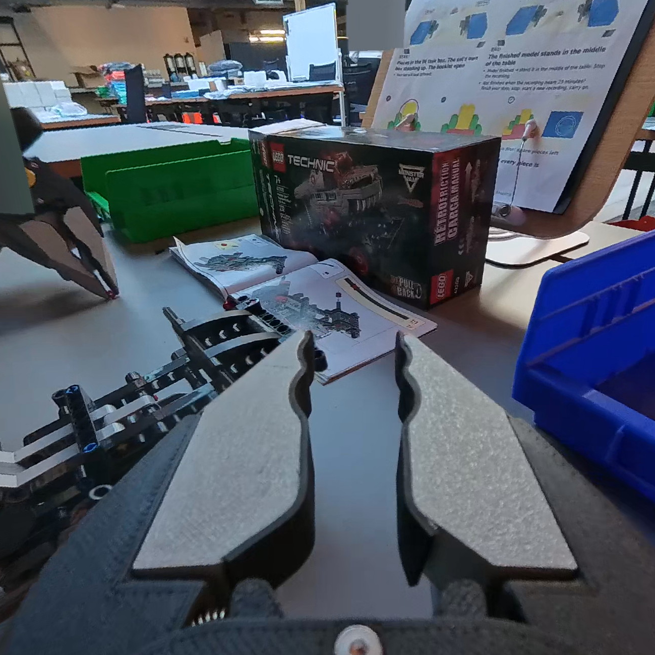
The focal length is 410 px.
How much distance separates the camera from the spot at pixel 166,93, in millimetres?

4853

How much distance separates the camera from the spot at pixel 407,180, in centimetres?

36.4

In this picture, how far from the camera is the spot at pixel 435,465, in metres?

0.077

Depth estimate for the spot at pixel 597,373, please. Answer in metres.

0.272

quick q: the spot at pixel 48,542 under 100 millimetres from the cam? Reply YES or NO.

NO

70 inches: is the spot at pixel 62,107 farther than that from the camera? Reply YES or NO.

YES

